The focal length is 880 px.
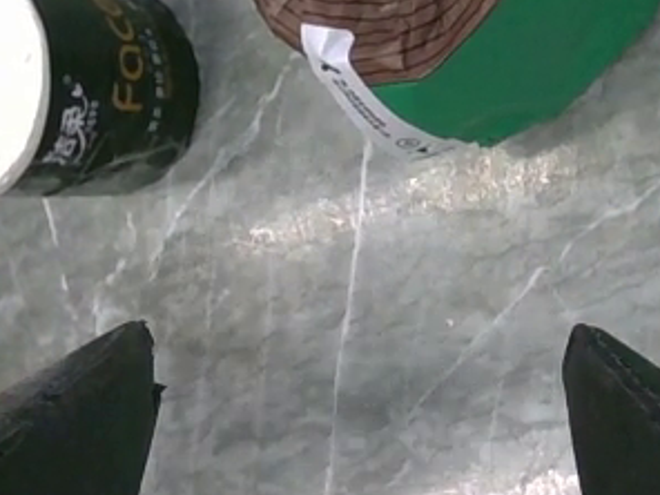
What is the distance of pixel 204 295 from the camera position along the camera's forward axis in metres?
0.434

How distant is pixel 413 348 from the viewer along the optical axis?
1.252 ft

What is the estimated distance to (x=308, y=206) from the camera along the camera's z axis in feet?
1.316

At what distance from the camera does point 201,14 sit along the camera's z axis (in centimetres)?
42.0

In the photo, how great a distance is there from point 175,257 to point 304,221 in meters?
0.077

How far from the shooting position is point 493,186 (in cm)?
35.8

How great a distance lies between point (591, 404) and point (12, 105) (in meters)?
0.278

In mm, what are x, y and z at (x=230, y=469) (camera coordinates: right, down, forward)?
(-48, 109, 435)

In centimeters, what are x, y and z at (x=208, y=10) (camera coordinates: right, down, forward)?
(-5.7, -11.2, 41.8)

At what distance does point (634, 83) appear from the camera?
0.327 m

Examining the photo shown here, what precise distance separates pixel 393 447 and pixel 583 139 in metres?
0.158

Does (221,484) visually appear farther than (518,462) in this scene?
Yes

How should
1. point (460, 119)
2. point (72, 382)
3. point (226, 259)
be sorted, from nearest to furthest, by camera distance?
point (72, 382) < point (460, 119) < point (226, 259)

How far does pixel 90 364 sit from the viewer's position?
0.124m

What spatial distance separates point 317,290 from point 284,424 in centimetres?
6.8

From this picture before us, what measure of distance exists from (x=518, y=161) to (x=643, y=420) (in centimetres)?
26.1

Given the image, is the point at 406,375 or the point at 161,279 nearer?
the point at 406,375

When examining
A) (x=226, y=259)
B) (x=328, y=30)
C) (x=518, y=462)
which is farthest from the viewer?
(x=226, y=259)

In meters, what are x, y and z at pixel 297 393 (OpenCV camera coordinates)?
(-0.015, 0.068, 0.413)

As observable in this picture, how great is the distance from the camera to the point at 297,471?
1.367ft

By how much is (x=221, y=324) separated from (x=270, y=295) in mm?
33

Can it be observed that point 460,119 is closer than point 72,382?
No

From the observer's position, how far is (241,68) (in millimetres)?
412
